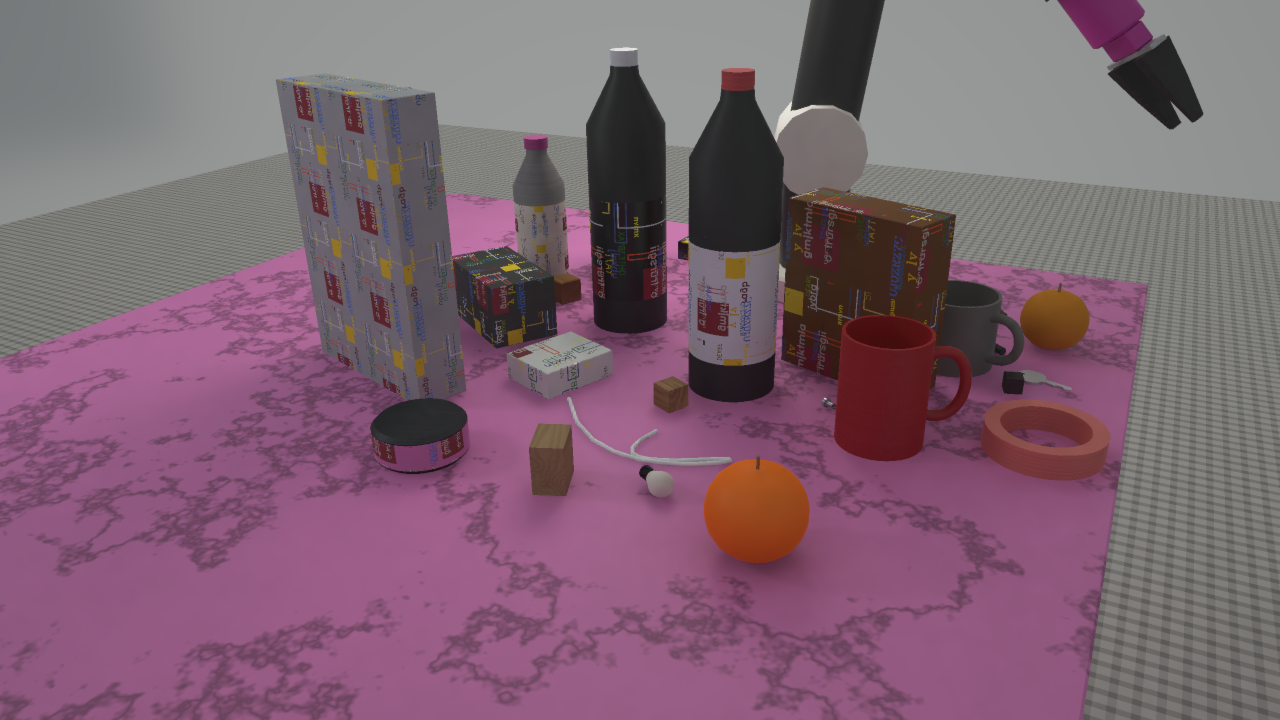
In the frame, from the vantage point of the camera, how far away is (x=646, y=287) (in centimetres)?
107.8

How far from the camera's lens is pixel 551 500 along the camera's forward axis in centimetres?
77.8

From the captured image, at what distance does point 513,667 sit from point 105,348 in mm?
751

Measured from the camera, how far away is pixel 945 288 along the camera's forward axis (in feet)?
2.982

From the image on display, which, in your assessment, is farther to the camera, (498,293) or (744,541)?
(498,293)

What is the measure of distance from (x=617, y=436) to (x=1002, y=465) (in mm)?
340

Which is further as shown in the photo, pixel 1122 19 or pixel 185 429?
pixel 1122 19

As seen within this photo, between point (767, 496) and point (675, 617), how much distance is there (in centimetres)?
10.5

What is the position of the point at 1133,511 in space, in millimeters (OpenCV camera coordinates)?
(1143, 351, 2185)

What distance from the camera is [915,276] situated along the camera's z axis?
0.866 metres

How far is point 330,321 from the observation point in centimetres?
102.3

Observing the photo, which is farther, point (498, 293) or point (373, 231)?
point (498, 293)

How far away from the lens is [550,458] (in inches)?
30.30

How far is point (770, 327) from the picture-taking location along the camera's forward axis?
0.918 m

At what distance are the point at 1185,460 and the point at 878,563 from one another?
2081 millimetres

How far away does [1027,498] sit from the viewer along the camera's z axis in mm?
768

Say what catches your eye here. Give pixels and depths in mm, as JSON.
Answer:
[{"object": "cube", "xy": [567, 288], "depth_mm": 1180}, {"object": "can", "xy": [420, 435], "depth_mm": 811}]

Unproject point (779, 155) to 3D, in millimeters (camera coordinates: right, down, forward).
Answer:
(127, -186, 859)
